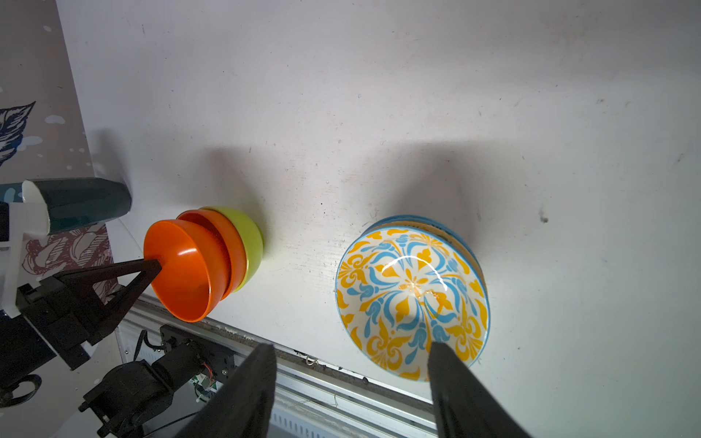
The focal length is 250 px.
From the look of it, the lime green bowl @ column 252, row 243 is 0.315 m from the camera.
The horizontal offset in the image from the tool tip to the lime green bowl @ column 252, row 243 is 0.128 m to the left.
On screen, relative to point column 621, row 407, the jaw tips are higher.
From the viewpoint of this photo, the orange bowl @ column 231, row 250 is 0.282 m away.
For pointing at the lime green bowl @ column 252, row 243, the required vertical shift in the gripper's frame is down.
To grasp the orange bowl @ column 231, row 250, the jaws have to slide left.
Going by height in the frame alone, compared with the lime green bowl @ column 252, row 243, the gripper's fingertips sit lower.
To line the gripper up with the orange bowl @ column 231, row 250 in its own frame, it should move 0.139 m to the left and 0.070 m down.
